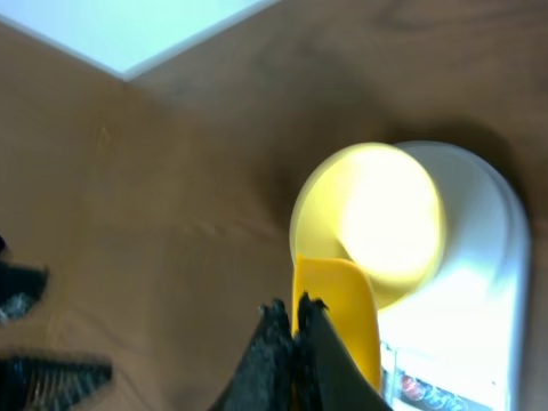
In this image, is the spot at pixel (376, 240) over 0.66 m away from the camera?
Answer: nope
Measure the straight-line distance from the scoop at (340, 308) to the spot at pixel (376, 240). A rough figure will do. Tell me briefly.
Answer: That's roughly 0.18 m.
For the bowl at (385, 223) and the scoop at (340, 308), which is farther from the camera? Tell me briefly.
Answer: The bowl is further away.
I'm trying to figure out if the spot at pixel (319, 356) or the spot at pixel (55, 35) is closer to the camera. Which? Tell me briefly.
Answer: The spot at pixel (319, 356) sits closer.
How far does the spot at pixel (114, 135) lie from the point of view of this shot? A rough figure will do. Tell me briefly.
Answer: That's 0.86 m.
